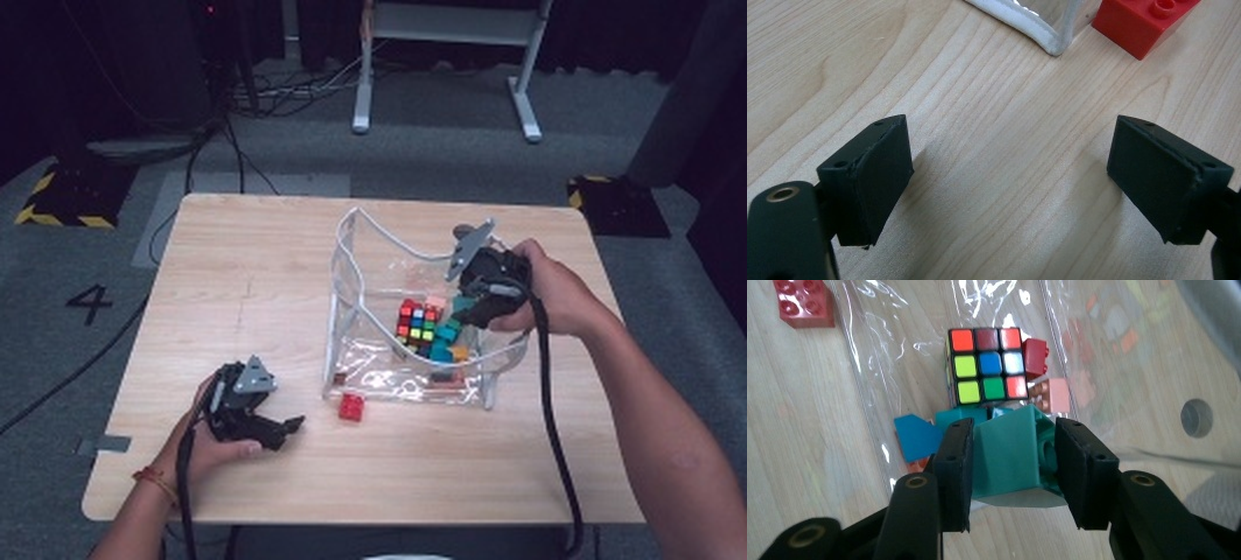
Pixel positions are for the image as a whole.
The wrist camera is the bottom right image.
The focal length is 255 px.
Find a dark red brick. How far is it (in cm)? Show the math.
Location: (1037, 358)
Endpoints: (1035, 339), (1035, 377)
Span in pixels = 377 − 339 = 38 px
Actual span ≈ 3.4 cm
Distance from the camera = focal length × actual span ÷ span in pixels = 255 × 3.4 ÷ 38 = 22.8 cm
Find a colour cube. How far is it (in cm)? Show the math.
Location: (985, 367)
Endpoints: (948, 368), (1023, 362)
Span in pixels = √((1023 − 948)² + (368 − 362)²) = 75 px
Actual span ≈ 5.5 cm
Distance from the camera = focal length × actual span ÷ span in pixels = 255 × 5.5 ÷ 75 = 18.7 cm
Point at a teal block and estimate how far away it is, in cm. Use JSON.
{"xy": [1009, 455], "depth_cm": 9.3}
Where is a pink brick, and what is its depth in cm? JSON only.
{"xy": [1056, 394], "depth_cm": 22.9}
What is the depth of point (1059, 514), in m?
0.26
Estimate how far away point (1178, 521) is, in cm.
5.3
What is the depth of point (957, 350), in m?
0.18
